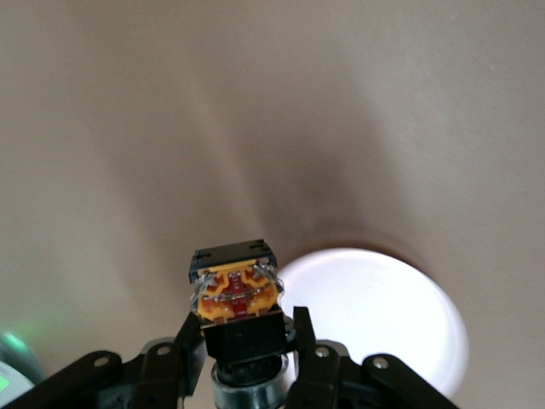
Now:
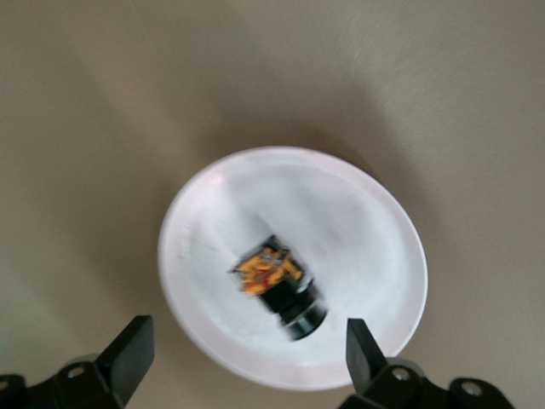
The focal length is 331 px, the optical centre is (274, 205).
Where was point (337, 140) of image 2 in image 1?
[415, 251]
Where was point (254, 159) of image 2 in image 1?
[353, 253]
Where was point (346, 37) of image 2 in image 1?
[438, 188]
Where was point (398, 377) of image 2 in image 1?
on the gripper
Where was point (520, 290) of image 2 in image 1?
[525, 383]
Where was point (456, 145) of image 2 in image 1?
[498, 275]
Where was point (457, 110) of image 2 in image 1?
[505, 253]
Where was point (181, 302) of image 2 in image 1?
hidden
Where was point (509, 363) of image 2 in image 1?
out of view
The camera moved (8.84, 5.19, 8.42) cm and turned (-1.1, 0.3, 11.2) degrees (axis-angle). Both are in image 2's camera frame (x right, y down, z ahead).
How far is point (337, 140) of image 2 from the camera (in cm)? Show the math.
Same point in image 1: (415, 251)
Lens distortion: small
Without the rotation = (415, 251) rotated by (1.1, -0.3, -11.2) degrees = (418, 217)
Shift in x = 418 − 337 = 81 px
Pixels from centre = 418 − 274 = 144 px
Depth = (focal length × move right − pixels from centre × move ahead) ÷ shift = (331 × 8.84 − 144 × 8.42) ÷ 81 = (2926.04 − 1212.48) ÷ 81 = 1713.56 ÷ 81 = 21.2 cm
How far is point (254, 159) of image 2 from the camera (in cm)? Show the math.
Same point in image 1: (353, 253)
Lens distortion: small
Without the rotation = (353, 253) rotated by (1.1, -0.3, -11.2) degrees = (358, 230)
Shift in x = 358 − 254 = 104 px
Pixels from centre = 358 − 274 = 84 px
Depth = (focal length × move right − pixels from centre × move ahead) ÷ shift = (331 × 8.84 − 84 × 8.42) ÷ 104 = (2926.04 − 707.28) ÷ 104 = 2218.76 ÷ 104 = 21.3 cm
